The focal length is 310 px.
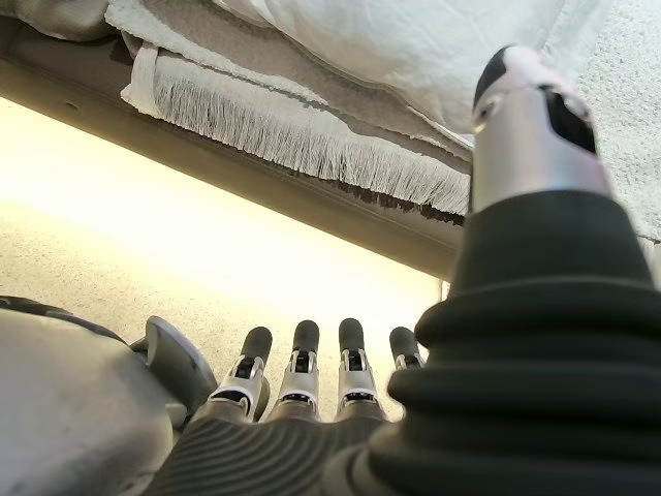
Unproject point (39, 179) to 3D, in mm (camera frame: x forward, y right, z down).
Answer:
(416, -373, -95)

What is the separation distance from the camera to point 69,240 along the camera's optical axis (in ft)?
1.318

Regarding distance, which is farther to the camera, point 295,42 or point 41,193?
point 41,193

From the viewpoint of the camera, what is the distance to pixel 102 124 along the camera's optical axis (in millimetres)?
336

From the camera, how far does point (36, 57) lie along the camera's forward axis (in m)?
0.302

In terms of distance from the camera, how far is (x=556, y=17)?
28.9 cm

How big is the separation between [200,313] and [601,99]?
0.507 meters

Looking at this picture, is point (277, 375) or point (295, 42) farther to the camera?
point (277, 375)

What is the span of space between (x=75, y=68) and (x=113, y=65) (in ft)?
0.121

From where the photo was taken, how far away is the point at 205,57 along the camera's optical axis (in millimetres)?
277

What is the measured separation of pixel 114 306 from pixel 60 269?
3.14 inches

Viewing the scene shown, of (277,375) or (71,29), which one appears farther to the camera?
(277,375)

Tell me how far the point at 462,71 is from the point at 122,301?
0.439 metres

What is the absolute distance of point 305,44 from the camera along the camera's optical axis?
0.258 metres

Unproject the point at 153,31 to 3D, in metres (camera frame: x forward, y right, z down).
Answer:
(0.269, -0.144, -0.187)

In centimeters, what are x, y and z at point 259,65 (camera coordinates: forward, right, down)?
(27.9, -5.5, -16.4)

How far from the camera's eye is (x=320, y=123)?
301 millimetres

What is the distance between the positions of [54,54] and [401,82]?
330 millimetres

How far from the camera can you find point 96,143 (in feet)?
1.427

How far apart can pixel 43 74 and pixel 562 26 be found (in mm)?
499

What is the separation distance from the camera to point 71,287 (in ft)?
1.245
